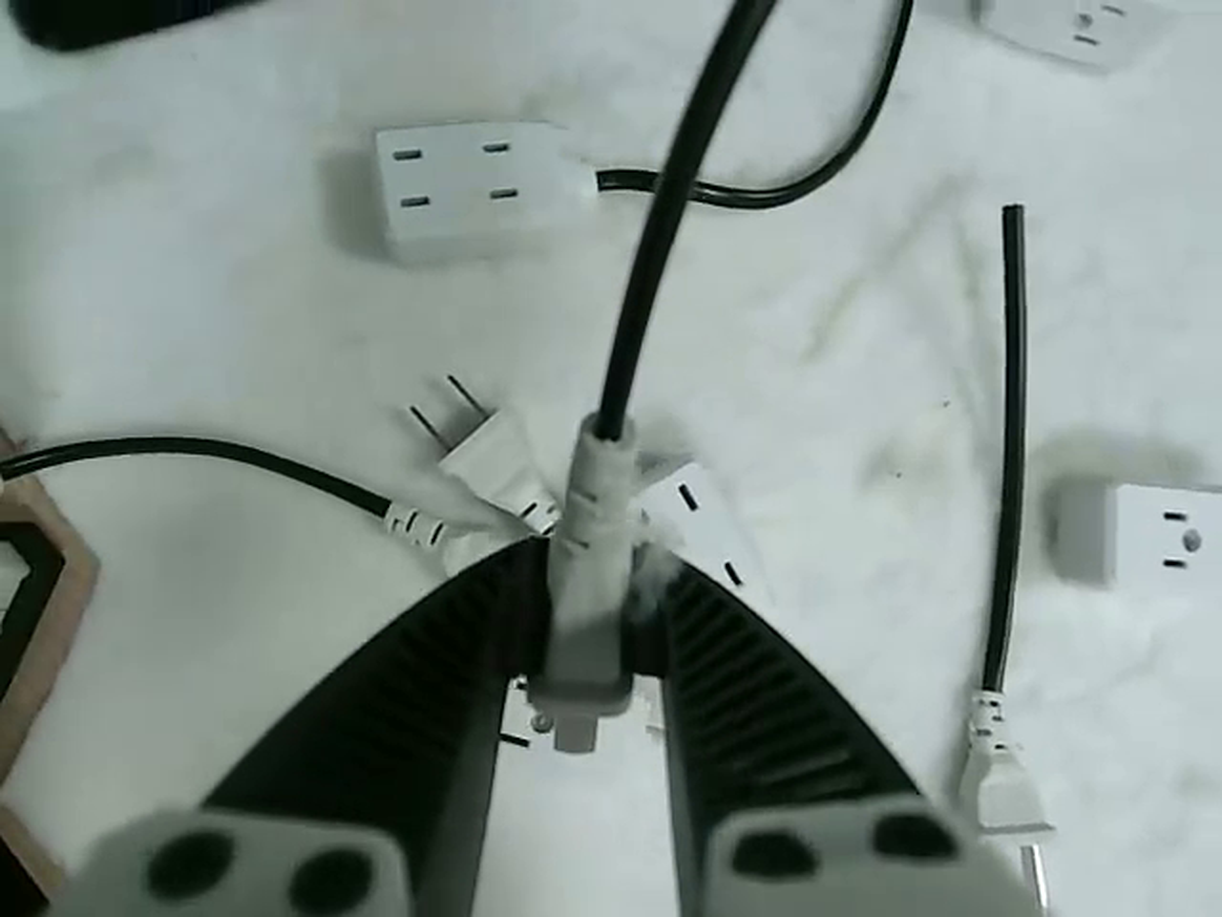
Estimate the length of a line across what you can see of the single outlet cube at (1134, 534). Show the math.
Real span: about 2.6 cm
Edges: (1129, 588), (1140, 484)
Span in pixels = sqrt((1140 - 1129)^2 + (588 - 484)^2) = 105 px
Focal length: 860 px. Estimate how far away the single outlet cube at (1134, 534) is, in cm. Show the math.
Distance = focal length * real span / span in pixels = 860 * 2.6 / 105 = 21.3 cm
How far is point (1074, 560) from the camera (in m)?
0.227
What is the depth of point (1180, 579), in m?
0.218
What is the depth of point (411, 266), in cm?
22.5
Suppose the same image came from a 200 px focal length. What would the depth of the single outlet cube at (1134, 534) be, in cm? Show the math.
Distance = focal length * real span / span in pixels = 200 * 2.6 / 105 = 5.0 cm
